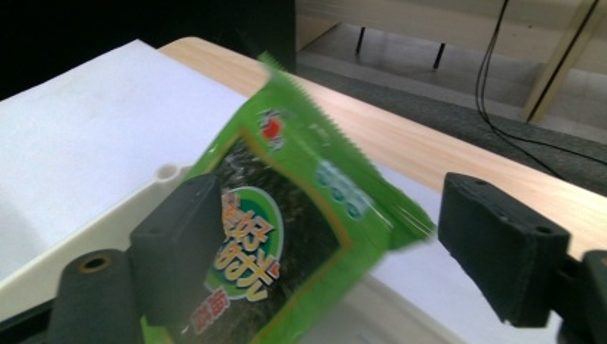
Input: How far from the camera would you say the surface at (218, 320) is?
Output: Approximately 13.0 cm.
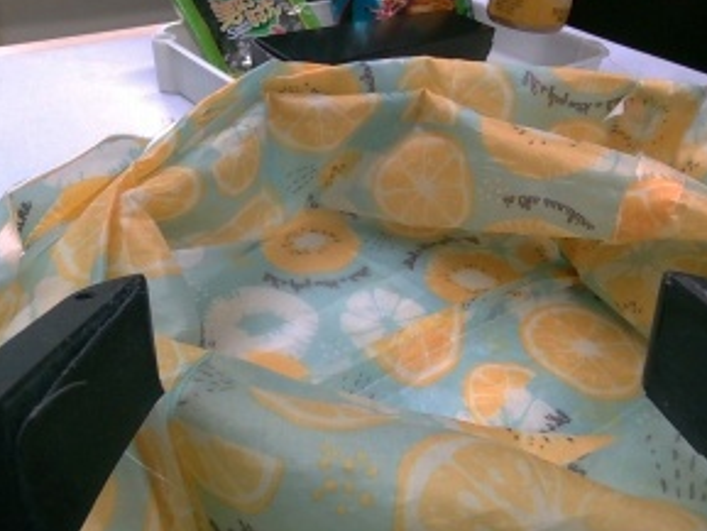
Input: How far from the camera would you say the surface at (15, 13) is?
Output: Approximately 121.2 cm.
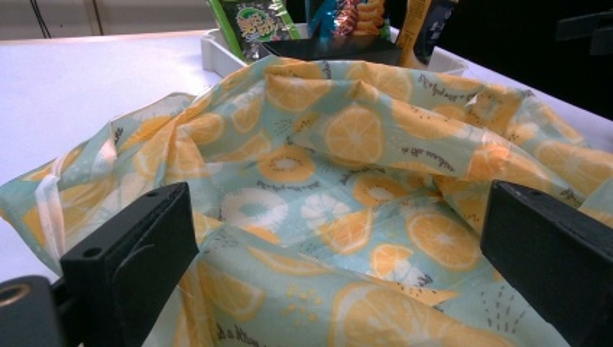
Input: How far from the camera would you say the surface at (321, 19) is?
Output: Approximately 41.7 cm.
